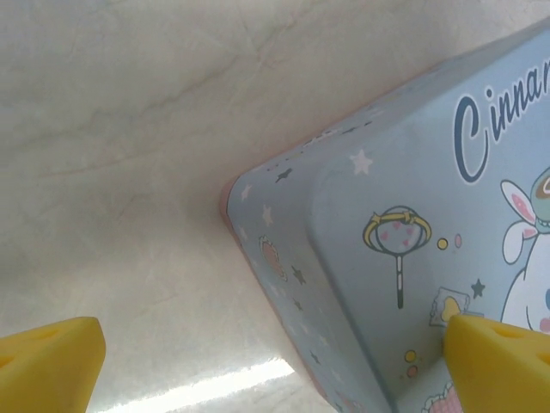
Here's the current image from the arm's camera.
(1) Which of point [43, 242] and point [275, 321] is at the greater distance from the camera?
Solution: point [275, 321]
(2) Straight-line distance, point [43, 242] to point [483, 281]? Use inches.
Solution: 5.6 in
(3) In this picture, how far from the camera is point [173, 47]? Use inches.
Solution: 5.2 in
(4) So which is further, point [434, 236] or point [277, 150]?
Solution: point [277, 150]
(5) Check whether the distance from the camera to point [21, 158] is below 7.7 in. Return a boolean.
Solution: true
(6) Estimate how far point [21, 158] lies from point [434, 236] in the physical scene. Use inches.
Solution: 5.1 in
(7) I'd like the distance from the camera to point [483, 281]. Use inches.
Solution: 3.8 in
